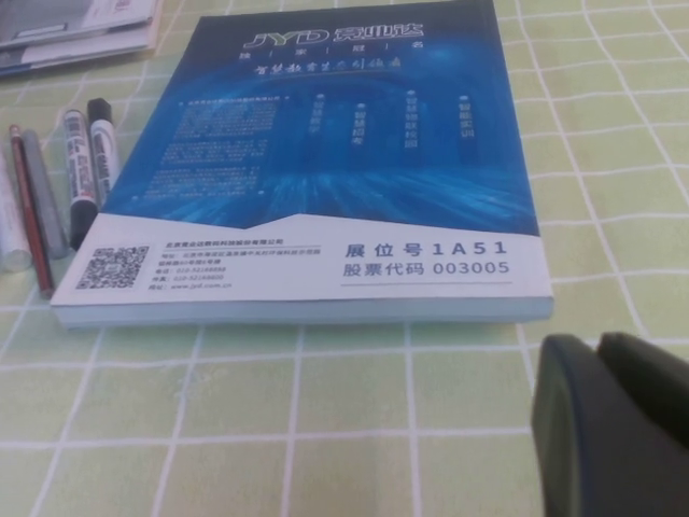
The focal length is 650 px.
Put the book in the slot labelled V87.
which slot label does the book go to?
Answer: V87
Less than 15 cm between the lens and the blue booklet located at (324, 141)? Answer yes or no.
Answer: No
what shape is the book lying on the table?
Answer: It's a rectangular block with flat sides.
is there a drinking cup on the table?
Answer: No, no cup in view.
please estimate depth for the surface at (30, 277)
Reply in plain English.
Answer: It's roughly 34.6 cm from the lens.
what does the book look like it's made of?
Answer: Paper, with a glossy printed cover
